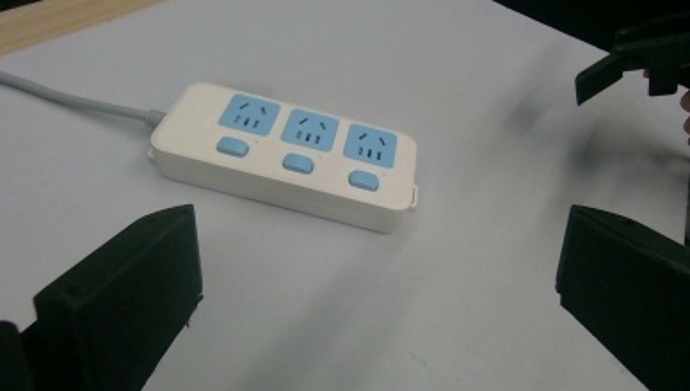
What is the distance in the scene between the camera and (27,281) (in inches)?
7.82

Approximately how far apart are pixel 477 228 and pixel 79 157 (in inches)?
10.76

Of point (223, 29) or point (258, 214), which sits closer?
point (258, 214)

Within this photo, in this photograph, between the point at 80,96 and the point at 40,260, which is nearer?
the point at 40,260

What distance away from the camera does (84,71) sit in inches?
11.78

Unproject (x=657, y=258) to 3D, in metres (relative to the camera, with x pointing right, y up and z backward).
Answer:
(0.054, -0.011, -0.066)

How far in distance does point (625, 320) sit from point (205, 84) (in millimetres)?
270

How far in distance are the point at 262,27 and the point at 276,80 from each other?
0.083m

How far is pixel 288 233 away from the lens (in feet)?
0.799

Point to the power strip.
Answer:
(288, 153)

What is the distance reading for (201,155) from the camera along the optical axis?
0.763 ft

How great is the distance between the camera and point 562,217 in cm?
29.5

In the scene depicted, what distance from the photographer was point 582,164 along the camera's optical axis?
33.8 cm

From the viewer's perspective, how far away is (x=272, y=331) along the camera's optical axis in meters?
0.206

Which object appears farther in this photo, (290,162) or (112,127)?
(112,127)

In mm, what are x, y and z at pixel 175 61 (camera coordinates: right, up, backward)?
(-144, 114, -325)

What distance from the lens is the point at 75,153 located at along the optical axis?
25.2cm

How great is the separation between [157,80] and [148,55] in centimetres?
3.4
